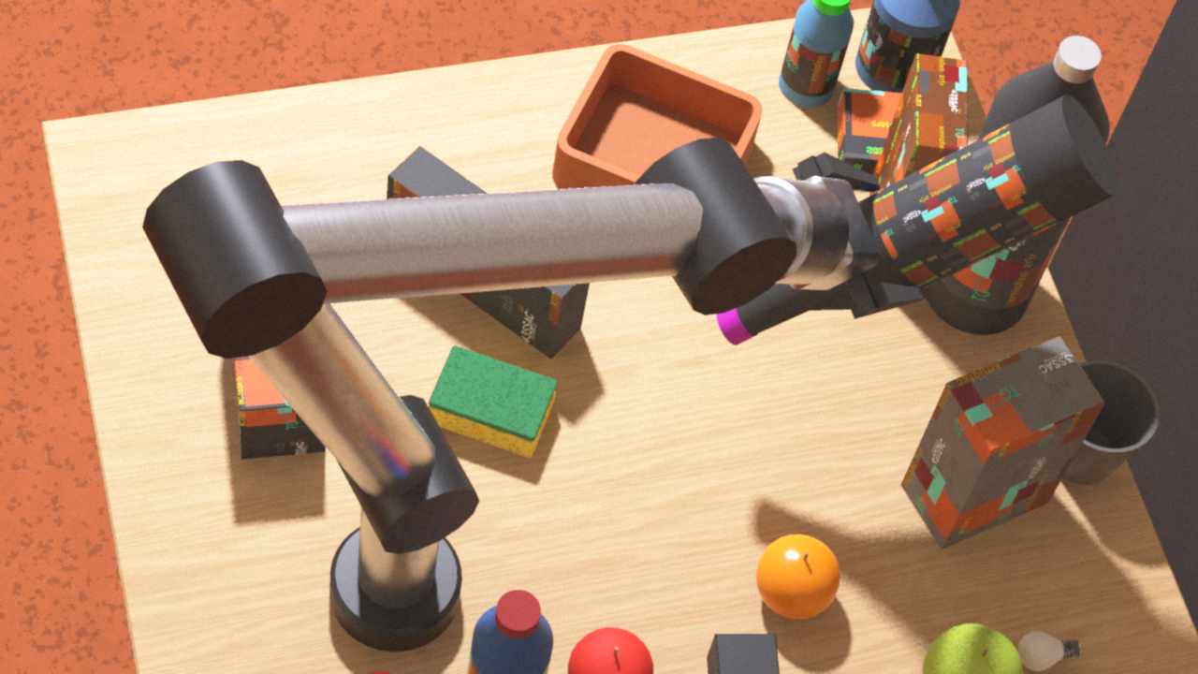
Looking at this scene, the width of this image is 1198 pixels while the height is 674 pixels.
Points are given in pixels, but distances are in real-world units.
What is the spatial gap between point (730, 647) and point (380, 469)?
339 mm

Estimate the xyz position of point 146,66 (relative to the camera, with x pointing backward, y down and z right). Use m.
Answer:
(-2.829, -0.312, -0.523)

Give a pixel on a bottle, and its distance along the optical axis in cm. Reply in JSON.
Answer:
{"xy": [962, 210], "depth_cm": 167.0}

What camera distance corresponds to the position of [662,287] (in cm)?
196.3

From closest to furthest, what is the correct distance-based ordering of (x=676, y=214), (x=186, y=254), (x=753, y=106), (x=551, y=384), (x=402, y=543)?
(x=186, y=254), (x=676, y=214), (x=402, y=543), (x=551, y=384), (x=753, y=106)

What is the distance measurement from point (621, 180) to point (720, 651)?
16.20 inches

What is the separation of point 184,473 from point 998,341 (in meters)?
0.653

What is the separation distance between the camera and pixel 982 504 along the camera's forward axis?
1820 millimetres

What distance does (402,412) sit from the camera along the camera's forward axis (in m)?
1.539

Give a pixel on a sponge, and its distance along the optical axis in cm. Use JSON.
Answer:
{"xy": [492, 401], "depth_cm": 185.4}

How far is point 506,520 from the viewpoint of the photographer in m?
1.839

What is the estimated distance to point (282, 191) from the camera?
1972 millimetres

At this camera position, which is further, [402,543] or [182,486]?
[182,486]

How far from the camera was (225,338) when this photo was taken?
1299 millimetres

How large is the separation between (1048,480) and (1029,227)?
260 mm

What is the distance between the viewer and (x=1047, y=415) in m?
1.752

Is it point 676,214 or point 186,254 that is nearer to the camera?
point 186,254

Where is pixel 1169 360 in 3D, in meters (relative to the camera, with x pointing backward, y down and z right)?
(-2.407, 0.023, 0.560)

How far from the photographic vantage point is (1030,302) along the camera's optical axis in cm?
199.4
